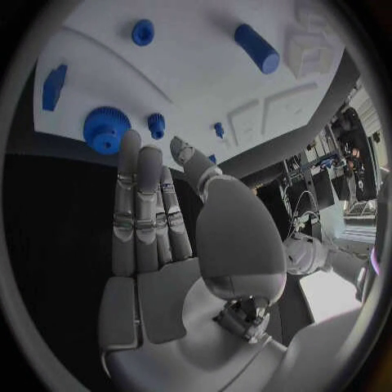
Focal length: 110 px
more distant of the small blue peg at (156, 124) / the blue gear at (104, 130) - The small blue peg.
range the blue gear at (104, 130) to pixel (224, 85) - 136 mm.
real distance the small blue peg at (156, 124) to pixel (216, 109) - 83 mm.
